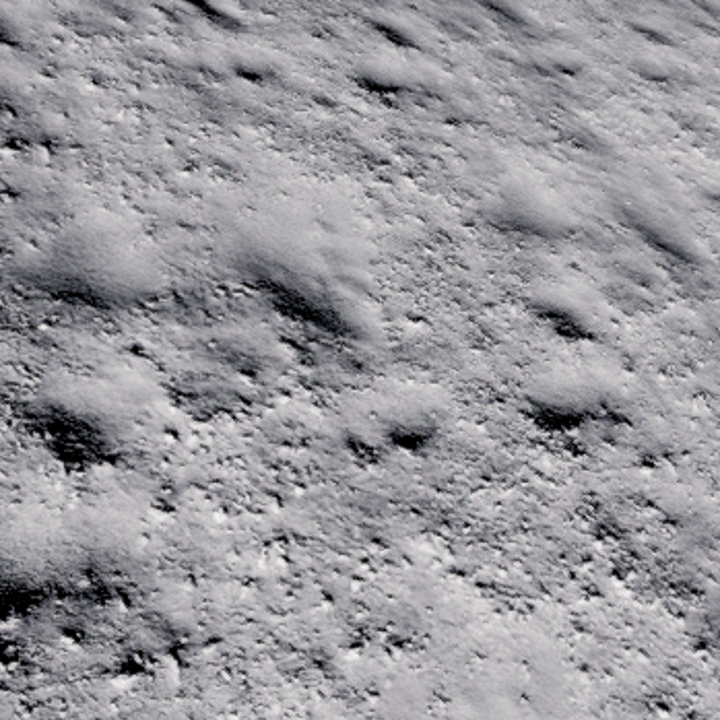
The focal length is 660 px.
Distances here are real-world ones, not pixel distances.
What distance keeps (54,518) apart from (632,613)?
4049 mm

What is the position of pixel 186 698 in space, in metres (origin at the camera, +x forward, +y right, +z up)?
(4.00, -0.97, -1.95)

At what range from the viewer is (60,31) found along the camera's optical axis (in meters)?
6.42

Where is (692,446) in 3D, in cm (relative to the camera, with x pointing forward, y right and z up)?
(571, 302, -78)

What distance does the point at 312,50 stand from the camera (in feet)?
23.6

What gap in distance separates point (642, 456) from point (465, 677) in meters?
2.45

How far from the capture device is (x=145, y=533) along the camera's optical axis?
4.39 m

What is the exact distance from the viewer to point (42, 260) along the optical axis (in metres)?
5.16

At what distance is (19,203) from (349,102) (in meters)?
3.30

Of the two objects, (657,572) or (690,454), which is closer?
(657,572)

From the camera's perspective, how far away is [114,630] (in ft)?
13.4

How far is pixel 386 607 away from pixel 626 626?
72.2 inches

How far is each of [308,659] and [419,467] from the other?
1530 mm

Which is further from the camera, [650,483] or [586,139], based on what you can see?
[586,139]

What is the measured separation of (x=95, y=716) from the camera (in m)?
3.86

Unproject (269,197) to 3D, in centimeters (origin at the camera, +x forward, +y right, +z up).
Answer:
(599, -78, 147)

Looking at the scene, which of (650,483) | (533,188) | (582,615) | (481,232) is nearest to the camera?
(582,615)

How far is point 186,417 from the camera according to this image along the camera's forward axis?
4.82m

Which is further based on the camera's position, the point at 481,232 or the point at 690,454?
the point at 481,232

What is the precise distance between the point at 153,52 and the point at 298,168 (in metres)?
1.88

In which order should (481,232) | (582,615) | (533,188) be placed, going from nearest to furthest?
(582,615), (481,232), (533,188)

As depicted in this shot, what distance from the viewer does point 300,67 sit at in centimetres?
699

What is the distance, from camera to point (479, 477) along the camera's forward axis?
5.10 metres
